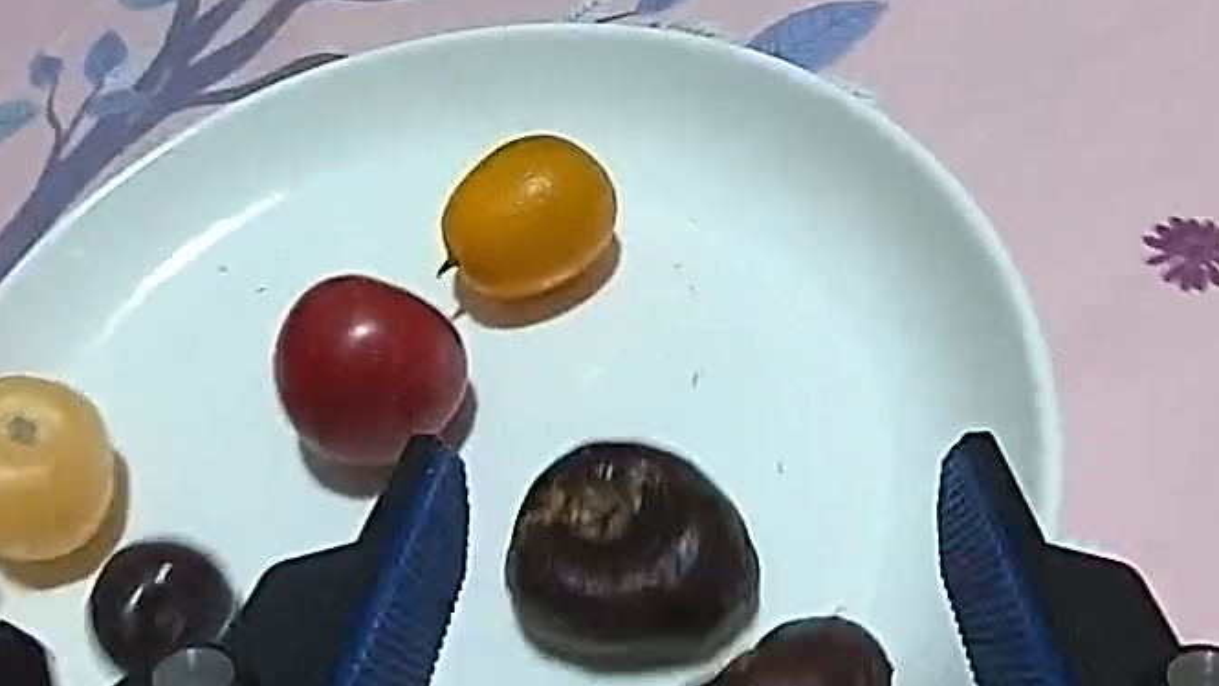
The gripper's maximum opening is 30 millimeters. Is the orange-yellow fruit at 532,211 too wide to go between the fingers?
yes
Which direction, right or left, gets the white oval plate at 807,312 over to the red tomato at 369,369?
left
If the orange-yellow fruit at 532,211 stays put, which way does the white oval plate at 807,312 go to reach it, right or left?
left
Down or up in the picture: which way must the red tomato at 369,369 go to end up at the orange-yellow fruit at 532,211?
up
